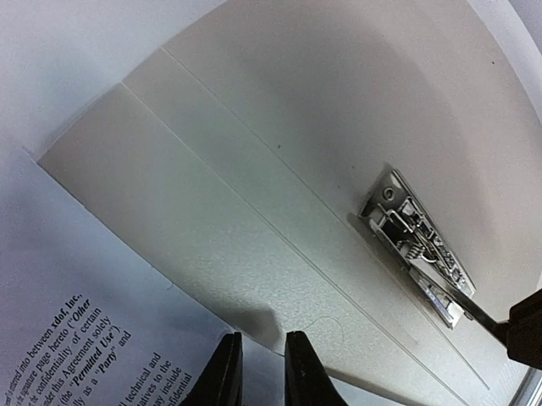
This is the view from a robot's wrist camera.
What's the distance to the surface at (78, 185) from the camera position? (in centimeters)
It's 8.7 centimeters away.
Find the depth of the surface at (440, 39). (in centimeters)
Somewhere near 14.6 centimeters.
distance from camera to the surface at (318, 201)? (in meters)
It's 0.110 meters away.
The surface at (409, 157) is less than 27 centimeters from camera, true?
Yep.
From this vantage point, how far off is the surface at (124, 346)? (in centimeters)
I'd say 8.2 centimeters.
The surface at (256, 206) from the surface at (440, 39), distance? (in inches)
About 6.6 inches, straight-line.
